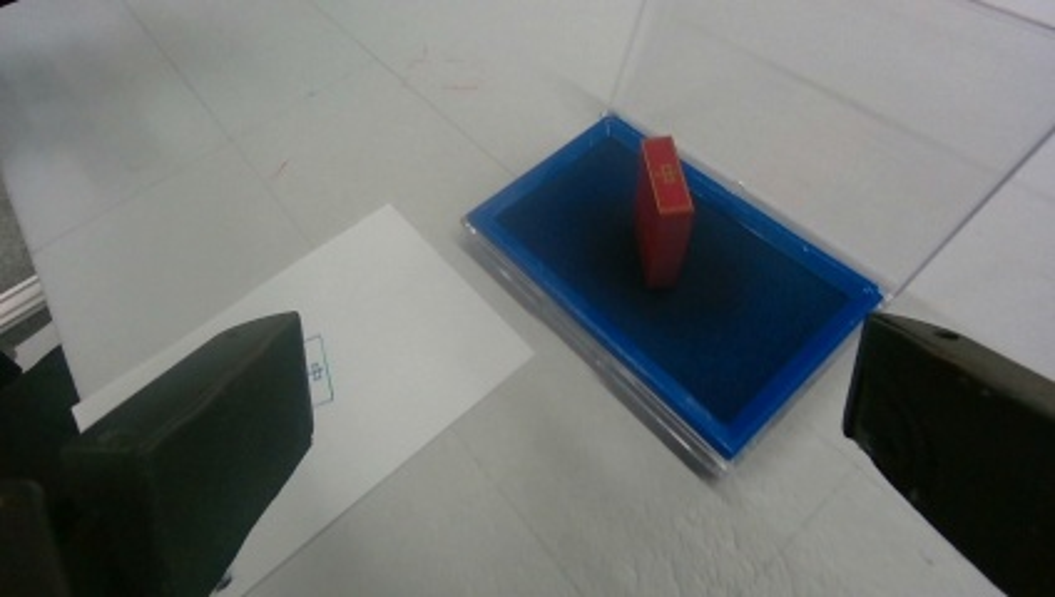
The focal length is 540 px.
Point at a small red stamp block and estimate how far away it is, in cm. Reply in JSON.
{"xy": [665, 210], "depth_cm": 15.9}
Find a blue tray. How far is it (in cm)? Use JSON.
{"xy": [715, 342], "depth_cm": 18.2}
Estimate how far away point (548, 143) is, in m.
0.26
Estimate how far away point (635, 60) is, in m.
0.28
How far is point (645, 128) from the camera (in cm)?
25.8
